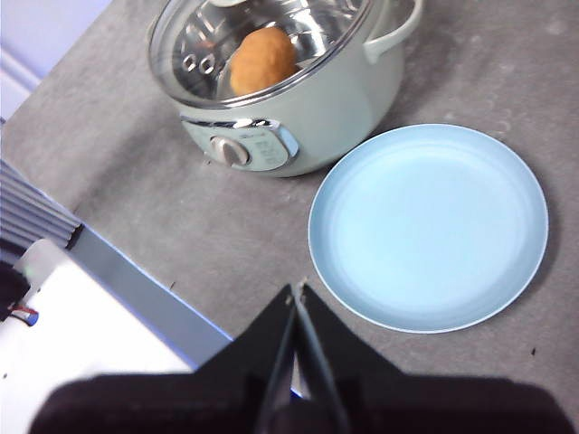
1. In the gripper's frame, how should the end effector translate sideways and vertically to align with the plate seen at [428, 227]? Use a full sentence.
The in-plane displacement from the gripper axis to the plate seen at [428, 227] amounts to 0.12 m to the right and 0.07 m down.
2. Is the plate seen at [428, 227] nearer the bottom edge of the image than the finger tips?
No.
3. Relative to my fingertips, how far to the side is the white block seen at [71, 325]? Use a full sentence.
The left-right offset of the white block seen at [71, 325] with respect to the end effector is 0.26 m to the left.
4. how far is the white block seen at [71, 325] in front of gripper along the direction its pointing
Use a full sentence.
Looking down the gripper's axis, the fingertips are behind the white block seen at [71, 325] by 0.28 m.
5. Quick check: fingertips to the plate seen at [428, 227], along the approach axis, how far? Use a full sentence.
Counting only the direction the gripper points, the plate seen at [428, 227] is ahead of the jaw tips by 0.23 m.
